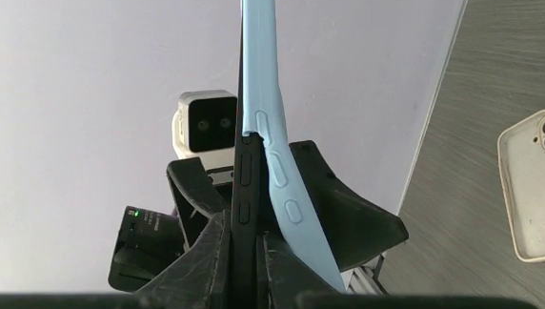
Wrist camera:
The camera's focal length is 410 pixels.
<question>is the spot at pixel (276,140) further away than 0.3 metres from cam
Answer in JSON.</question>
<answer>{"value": false}</answer>
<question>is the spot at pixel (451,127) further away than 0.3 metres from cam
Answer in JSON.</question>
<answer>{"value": true}</answer>
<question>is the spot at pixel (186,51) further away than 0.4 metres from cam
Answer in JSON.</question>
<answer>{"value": true}</answer>
